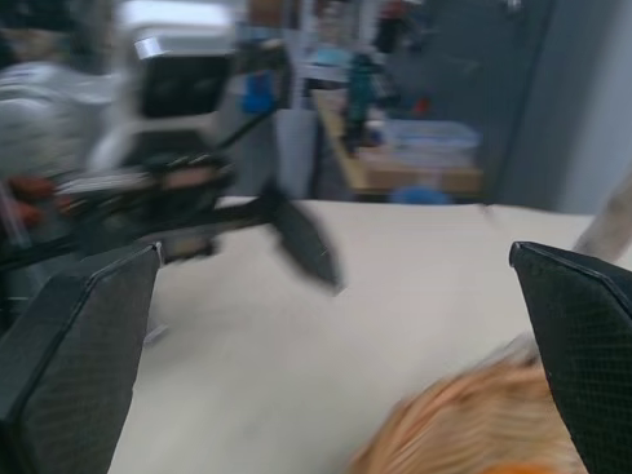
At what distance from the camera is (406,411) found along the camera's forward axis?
0.197m

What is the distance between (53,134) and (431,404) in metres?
0.240

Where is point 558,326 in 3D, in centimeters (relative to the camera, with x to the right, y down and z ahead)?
(4.1, 1.5, 8.6)

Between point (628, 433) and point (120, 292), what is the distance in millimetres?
75

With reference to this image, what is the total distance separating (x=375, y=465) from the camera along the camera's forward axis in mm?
178

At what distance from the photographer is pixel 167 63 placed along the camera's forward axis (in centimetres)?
20.5

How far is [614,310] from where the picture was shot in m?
0.071

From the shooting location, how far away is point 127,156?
0.753 feet

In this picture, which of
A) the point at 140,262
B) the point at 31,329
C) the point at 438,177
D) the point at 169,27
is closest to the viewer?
the point at 31,329

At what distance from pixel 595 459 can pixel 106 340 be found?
7.3cm

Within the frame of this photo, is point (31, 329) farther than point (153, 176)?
No

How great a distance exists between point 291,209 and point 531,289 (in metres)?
0.172

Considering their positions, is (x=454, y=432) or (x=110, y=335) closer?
(x=110, y=335)

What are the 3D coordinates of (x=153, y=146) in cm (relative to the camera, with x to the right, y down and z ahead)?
(-7.5, -4.2, 23.3)

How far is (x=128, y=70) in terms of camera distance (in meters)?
0.207

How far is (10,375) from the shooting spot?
5.7 cm

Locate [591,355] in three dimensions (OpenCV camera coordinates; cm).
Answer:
(4.1, 1.8, 7.6)

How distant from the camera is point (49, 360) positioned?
5.9 cm

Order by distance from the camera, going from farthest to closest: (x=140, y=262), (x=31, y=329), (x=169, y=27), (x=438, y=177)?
(x=438, y=177) > (x=169, y=27) > (x=140, y=262) > (x=31, y=329)

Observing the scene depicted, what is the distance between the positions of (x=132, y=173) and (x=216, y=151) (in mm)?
42

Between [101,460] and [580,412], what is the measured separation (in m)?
0.071

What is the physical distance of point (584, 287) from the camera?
7.8 cm

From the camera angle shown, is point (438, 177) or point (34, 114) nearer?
point (34, 114)
